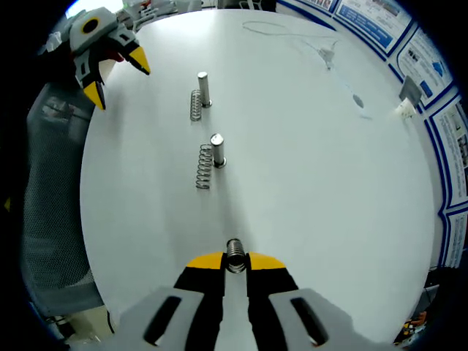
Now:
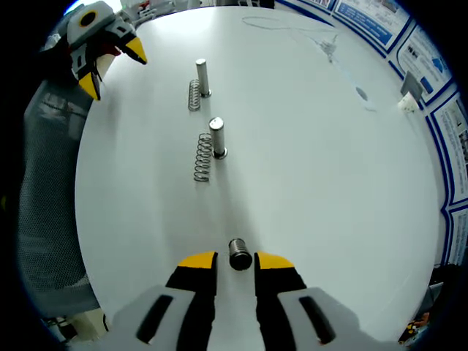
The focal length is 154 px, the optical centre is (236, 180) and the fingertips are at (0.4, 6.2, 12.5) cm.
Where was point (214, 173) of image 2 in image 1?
[214, 181]
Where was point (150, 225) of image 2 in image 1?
[155, 228]
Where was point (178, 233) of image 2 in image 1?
[181, 236]
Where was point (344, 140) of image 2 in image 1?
[337, 148]
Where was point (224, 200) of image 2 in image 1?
[224, 205]
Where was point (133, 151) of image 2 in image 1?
[137, 158]
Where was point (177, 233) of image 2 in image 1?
[180, 236]
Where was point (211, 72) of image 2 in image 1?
[212, 82]
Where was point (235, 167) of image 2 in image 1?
[233, 174]
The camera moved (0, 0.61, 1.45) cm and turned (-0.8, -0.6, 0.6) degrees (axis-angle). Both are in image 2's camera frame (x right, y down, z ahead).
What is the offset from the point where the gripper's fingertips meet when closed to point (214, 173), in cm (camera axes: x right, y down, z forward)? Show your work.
Match in image 1: (214, 181)
Lens distortion: small
Corrected for the turn = (214, 181) rotated by (0.8, 0.6, -0.6) degrees = (216, 179)
Disparity in y = 179 - 173 = 6 px, too small to triangulate
Depth by eye: about 16.1 cm
Right of the camera = (x - centre x) * depth / focal length = (214 - 236) * 16.1 / 154 = -2.3 cm
Down from the camera = (y - centre y) * depth / focal length = (173 - 180) * 16.1 / 154 = -0.7 cm
Offset = (right, down, depth) - fingertips = (-2.3, -0.7, 16.1) - (0.4, 6.2, 12.5) = (-2.7, -6.9, 3.6) cm
Would the fingertips close on that exact spot? no
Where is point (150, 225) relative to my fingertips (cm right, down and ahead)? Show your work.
Match in image 1: (155, 228)
Lens distortion: too large to triangulate
Depth by eye: about 14.4 cm
Right of the camera: about -9.4 cm
Down from the camera: about 4.9 cm
Offset = (right, down, depth) - fingertips = (-9.4, 4.9, 14.4) - (0.4, 6.2, 12.5) = (-9.8, -1.3, 1.9) cm
Would the fingertips close on that exact spot? no
